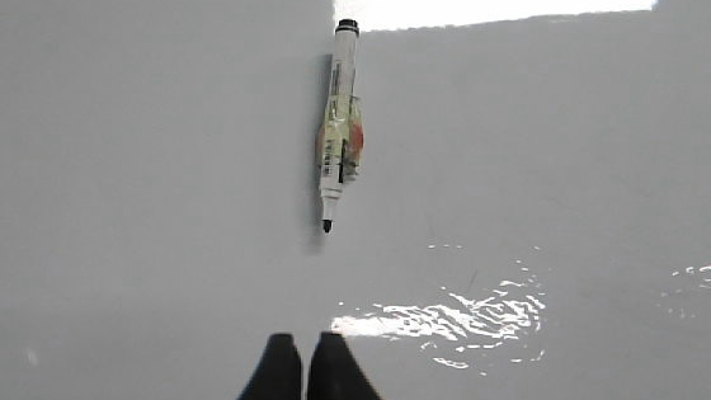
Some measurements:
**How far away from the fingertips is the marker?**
Approximately 27.6 cm

